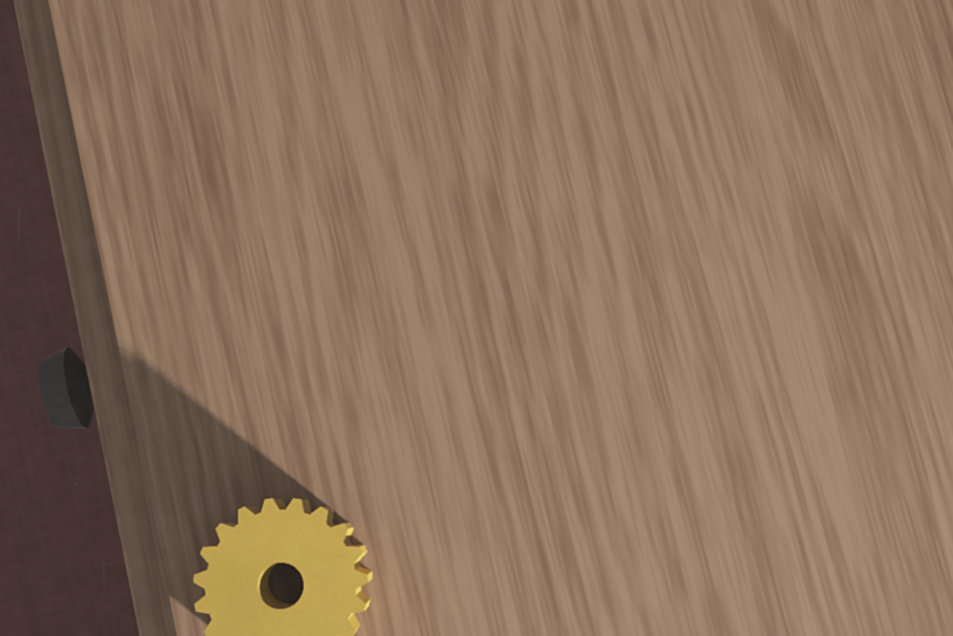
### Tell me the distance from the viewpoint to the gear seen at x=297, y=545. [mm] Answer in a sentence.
Measured from the camera, the gear seen at x=297, y=545 is 346mm away.

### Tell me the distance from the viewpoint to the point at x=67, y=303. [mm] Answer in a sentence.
Measured from the camera, the point at x=67, y=303 is 657mm away.

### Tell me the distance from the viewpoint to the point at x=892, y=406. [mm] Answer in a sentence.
Measured from the camera, the point at x=892, y=406 is 377mm away.

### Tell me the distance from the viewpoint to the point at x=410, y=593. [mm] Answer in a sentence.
Measured from the camera, the point at x=410, y=593 is 366mm away.

